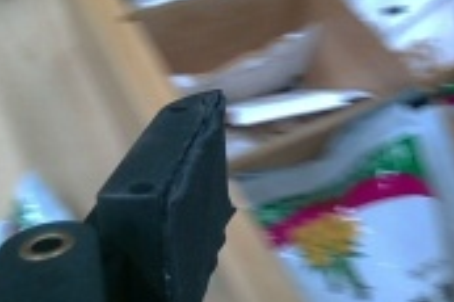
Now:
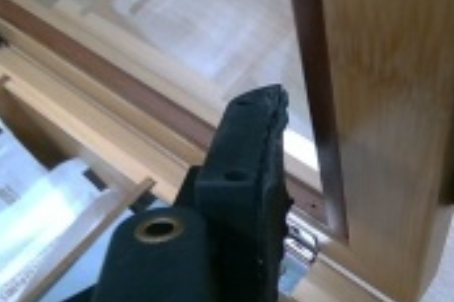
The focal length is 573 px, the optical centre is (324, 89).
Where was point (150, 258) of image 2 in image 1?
on the gripper
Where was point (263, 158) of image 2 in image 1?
on the gripper
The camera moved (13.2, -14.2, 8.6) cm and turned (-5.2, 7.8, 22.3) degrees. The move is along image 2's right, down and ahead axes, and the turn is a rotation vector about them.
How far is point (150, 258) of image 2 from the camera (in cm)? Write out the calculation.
Same point in image 1: it moves with the camera, so can't triangulate
Depth by eye ≈ 6.1 cm
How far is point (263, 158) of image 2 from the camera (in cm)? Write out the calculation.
Same point in image 1: it moves with the camera, so can't triangulate
Depth by eye ≈ 7.8 cm
